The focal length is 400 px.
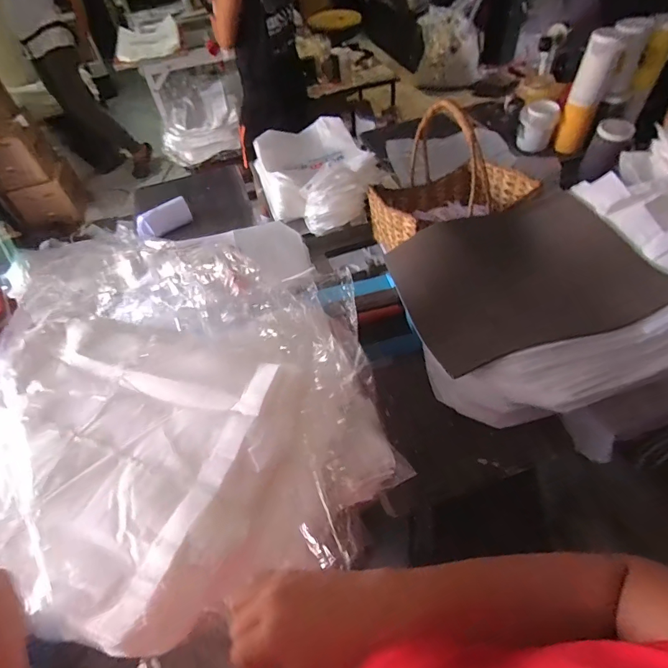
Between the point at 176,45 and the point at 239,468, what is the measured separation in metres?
2.65

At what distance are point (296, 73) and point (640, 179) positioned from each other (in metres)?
1.52

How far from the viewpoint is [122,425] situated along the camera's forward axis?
1.823ft

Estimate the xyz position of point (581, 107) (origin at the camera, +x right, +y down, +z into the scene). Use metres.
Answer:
(0.768, -0.705, 1.249)

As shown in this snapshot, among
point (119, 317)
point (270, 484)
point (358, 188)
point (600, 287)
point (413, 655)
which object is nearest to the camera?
point (413, 655)

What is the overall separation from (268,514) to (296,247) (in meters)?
0.81

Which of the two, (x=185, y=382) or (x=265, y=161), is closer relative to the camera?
(x=185, y=382)

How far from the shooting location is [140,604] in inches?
15.58

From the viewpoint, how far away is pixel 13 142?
2133 millimetres

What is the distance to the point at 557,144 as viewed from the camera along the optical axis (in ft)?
4.40

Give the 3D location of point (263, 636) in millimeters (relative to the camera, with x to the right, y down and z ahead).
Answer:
(-53, 227, 301)

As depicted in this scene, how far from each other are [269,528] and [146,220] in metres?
1.09

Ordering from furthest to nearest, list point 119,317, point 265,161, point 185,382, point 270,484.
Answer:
point 265,161 → point 119,317 → point 185,382 → point 270,484

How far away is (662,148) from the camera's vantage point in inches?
38.55

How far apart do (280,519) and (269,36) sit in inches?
75.27

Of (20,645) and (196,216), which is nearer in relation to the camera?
(20,645)

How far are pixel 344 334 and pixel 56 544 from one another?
0.50 meters

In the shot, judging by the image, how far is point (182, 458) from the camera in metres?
0.52

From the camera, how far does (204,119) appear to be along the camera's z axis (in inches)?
92.99

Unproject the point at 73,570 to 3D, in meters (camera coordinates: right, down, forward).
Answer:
(-0.274, 0.249, 0.422)

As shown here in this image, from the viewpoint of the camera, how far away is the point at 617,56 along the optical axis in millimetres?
1141

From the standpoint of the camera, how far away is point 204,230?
1.36m

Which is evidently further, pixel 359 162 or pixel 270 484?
pixel 359 162
